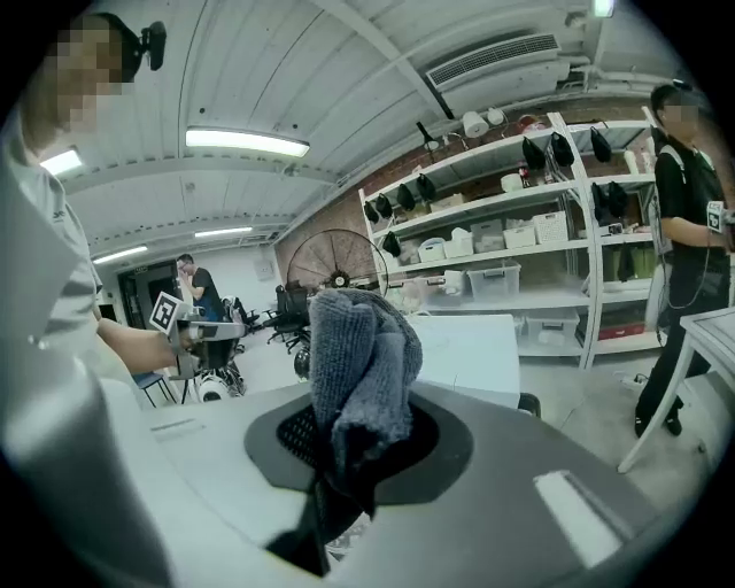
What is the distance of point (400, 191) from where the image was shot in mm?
1448

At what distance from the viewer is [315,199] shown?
3.528m

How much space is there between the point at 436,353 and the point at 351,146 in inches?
109.69

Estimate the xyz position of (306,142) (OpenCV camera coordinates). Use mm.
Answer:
(-617, -1518, 1403)

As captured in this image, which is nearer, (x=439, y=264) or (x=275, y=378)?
(x=439, y=264)

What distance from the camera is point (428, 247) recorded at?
1.475 metres

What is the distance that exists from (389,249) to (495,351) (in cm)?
148.4

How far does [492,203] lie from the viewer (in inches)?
42.27

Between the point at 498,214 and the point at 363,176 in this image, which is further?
the point at 363,176

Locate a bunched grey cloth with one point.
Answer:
[358, 343]

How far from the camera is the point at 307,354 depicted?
1.735 metres

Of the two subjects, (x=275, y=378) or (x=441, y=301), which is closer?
(x=441, y=301)

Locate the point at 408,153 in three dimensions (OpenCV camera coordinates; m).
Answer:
(0.565, -1.834, 1.919)

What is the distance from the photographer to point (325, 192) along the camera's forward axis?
2979mm

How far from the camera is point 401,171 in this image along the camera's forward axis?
80.74 inches

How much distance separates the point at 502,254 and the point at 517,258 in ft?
1.952

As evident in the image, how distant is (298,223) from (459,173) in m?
3.595

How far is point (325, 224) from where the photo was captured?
330.4 cm
